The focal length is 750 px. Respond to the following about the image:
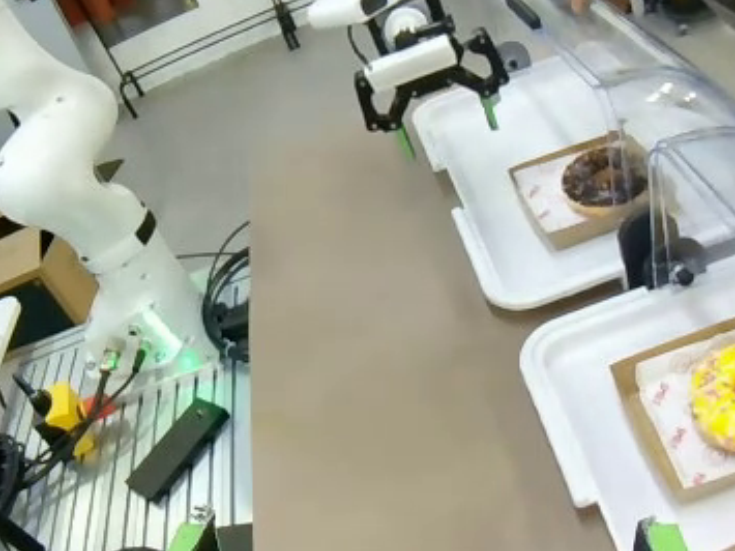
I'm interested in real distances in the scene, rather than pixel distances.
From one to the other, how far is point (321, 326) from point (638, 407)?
1.134 feet

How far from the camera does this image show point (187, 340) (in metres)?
1.041

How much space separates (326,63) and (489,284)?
3.273m

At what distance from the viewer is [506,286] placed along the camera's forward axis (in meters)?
0.703

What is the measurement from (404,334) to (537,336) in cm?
14.9

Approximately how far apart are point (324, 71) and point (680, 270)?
329.4 cm

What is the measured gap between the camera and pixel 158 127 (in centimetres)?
391.6

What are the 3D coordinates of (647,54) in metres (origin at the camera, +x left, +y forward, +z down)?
(-0.245, 0.613, -0.197)

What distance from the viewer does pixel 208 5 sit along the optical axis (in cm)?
422.1

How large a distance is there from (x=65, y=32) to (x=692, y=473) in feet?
13.557

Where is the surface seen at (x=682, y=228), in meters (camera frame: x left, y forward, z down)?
(-0.272, 0.612, -0.043)

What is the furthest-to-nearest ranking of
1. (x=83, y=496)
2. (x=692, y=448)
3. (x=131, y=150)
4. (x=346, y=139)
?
(x=131, y=150) → (x=346, y=139) → (x=83, y=496) → (x=692, y=448)

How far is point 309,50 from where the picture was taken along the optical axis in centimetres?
400.3

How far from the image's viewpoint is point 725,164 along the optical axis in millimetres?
482

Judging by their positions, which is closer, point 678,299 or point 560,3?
point 678,299

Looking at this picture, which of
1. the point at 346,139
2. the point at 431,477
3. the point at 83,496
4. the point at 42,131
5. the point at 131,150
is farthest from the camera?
the point at 131,150

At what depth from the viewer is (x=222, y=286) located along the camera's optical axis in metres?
1.101

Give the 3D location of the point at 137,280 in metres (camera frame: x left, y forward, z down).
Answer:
(0.310, 0.982, 0.005)

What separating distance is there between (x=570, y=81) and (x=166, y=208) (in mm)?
2452

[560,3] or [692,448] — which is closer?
[692,448]

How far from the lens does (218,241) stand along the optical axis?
2716 millimetres

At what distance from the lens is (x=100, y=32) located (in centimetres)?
408.2

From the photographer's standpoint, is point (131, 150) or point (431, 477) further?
point (131, 150)
